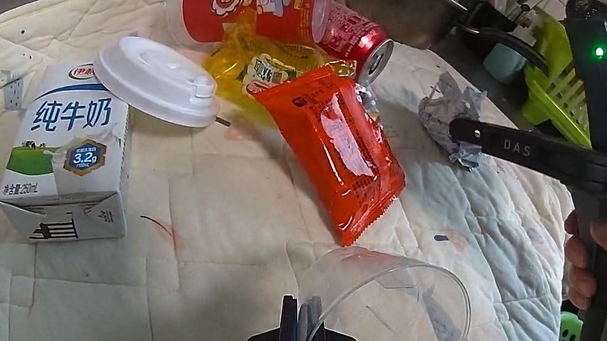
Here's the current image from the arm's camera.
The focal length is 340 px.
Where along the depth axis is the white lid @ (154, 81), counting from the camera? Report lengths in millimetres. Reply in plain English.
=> The camera is separated from the white lid @ (154, 81) by 164 millimetres.
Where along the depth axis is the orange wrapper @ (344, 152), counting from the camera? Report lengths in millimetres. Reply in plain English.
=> The camera is separated from the orange wrapper @ (344, 152) by 194 millimetres.
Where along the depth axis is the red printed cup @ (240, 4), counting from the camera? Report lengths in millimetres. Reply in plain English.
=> The camera is separated from the red printed cup @ (240, 4) by 206 millimetres.
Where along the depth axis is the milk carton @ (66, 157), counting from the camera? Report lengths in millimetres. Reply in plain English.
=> The camera is separated from the milk carton @ (66, 157) by 127 millimetres.
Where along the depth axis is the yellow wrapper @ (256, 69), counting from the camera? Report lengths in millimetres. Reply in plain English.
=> The camera is separated from the yellow wrapper @ (256, 69) by 208 millimetres.
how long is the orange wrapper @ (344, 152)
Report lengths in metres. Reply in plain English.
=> Measured along its longest side, the orange wrapper @ (344, 152) is about 0.103 metres.
